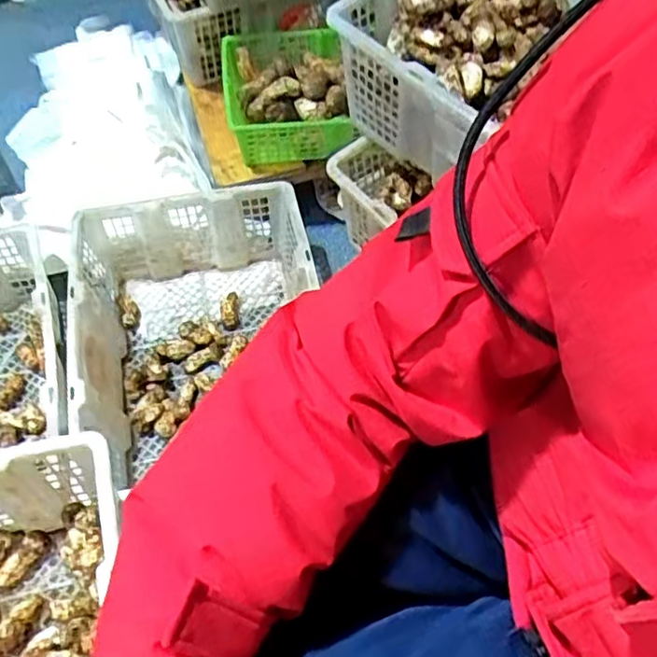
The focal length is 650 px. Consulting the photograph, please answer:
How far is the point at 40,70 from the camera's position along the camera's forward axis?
145.8 cm

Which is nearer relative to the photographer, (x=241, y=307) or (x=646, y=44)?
(x=646, y=44)

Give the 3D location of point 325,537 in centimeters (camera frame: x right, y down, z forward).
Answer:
(-0.2, 12.0, 37.1)

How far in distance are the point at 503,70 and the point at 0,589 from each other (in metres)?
0.826

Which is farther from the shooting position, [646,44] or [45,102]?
[45,102]

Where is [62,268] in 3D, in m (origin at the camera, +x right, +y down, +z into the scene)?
(-0.443, -0.100, 1.073)

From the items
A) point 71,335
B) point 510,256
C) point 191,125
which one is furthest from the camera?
point 191,125

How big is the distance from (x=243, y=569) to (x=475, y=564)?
0.627ft

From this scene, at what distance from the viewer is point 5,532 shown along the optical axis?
745mm

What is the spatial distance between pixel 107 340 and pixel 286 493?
0.720 metres

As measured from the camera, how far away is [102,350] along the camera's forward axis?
3.226ft

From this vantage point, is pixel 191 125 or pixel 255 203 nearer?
pixel 255 203

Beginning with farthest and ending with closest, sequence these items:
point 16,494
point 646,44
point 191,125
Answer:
point 191,125
point 16,494
point 646,44

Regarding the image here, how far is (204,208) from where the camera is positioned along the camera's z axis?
102.4 cm

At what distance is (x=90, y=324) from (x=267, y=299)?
289 millimetres

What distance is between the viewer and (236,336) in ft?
3.451

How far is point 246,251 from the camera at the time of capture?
111.6 centimetres

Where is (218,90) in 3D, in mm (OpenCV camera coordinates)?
(-203, -442, 1196)

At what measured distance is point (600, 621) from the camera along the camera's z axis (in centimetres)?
34.4

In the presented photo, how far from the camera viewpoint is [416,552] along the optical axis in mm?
443

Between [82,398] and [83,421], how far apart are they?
0.030 m

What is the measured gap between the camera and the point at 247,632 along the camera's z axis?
0.361 m

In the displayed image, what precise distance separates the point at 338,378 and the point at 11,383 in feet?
2.657
